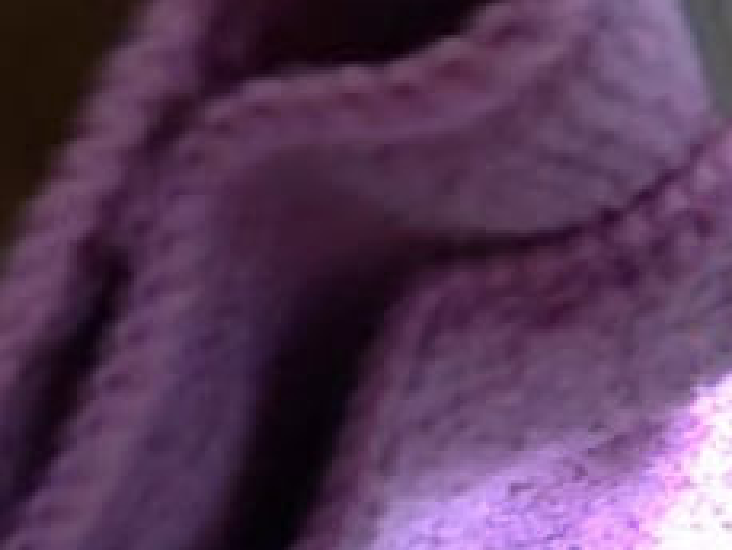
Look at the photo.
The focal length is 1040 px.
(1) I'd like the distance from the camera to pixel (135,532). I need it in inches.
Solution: 2.5 inches
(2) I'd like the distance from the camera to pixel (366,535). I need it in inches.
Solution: 2.9 inches
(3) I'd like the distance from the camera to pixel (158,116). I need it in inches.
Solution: 2.2 inches
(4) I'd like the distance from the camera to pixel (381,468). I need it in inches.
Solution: 2.9 inches
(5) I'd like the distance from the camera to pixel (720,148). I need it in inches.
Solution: 2.8 inches
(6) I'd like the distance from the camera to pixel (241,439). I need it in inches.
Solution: 2.7 inches
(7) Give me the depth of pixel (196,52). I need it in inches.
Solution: 2.2 inches
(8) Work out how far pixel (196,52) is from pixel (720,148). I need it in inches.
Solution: 1.4 inches
